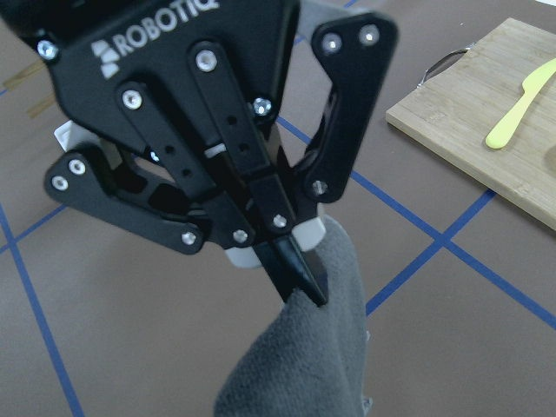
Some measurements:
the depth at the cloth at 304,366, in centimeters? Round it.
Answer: 16 cm
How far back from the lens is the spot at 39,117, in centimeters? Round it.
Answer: 72 cm
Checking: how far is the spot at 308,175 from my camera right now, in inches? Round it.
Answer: 6 in
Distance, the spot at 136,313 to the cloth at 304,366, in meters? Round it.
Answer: 0.35 m
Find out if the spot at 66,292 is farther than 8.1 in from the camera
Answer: Yes
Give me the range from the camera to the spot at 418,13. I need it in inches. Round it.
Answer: 25 in
